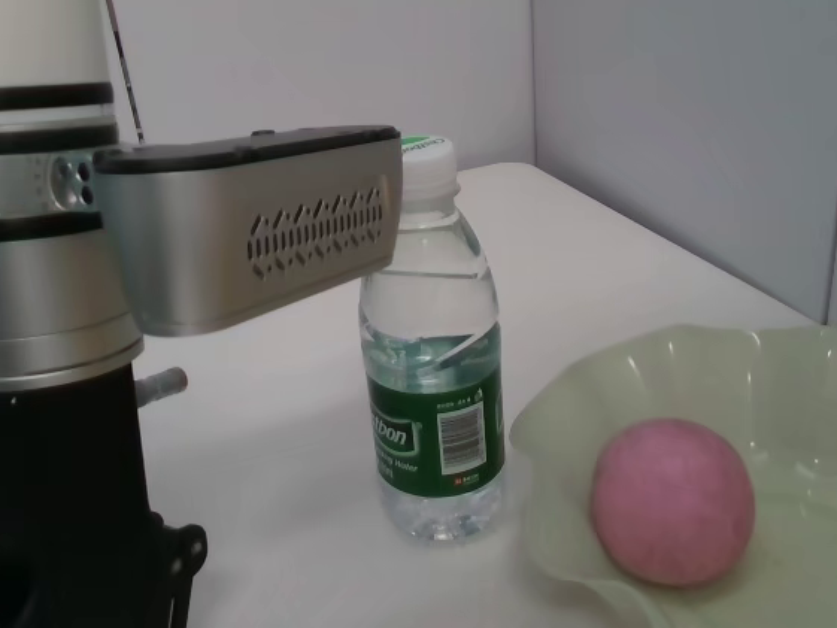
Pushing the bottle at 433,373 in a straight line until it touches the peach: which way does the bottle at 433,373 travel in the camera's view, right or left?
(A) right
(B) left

A

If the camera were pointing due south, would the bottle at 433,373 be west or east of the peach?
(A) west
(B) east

B

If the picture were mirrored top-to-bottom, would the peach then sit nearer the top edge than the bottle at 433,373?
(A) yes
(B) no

A

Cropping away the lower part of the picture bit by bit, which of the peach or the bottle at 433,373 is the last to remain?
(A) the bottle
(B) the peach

A

